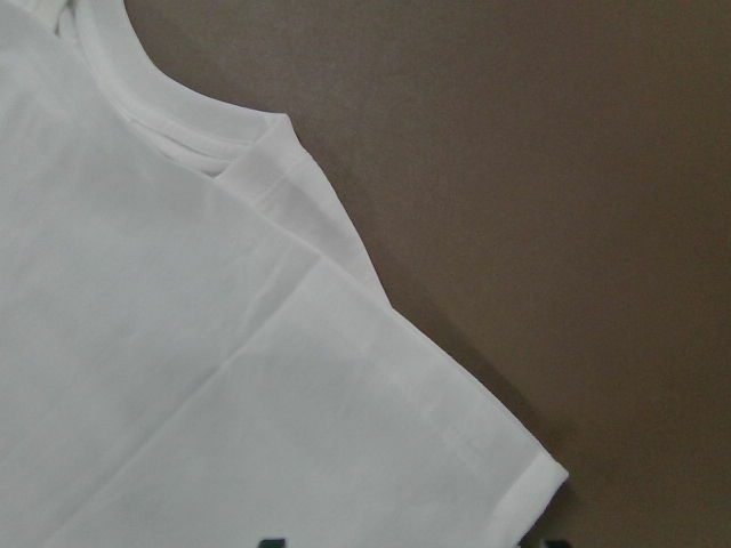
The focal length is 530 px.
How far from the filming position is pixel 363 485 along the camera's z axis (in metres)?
0.204

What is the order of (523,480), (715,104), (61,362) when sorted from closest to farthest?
(523,480) < (715,104) < (61,362)

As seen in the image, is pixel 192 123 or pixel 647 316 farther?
pixel 192 123

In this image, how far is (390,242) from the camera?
0.226 metres

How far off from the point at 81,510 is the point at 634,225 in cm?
25.5

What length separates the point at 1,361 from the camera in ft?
0.800

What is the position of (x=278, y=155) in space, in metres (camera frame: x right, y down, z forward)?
(-0.040, -0.052, 0.238)

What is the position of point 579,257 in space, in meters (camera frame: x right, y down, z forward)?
(0.085, -0.006, 0.210)

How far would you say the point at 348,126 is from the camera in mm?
241

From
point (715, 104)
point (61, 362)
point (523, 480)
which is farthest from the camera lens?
point (61, 362)

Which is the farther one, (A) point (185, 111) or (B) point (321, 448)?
(A) point (185, 111)

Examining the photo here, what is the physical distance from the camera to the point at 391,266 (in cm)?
22.3

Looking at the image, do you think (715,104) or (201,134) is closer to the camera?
(715,104)

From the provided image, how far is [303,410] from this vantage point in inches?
8.43

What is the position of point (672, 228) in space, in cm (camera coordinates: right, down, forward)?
(12.0, -1.7, 20.7)

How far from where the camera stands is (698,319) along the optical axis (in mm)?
197

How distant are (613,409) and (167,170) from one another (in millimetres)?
215

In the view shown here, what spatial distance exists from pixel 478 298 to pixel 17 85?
258 mm

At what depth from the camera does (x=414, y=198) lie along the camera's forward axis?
0.228 meters

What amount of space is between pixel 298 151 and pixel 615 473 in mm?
182

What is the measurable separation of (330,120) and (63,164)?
0.133m

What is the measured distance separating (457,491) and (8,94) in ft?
0.955

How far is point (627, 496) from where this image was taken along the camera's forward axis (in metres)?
0.188
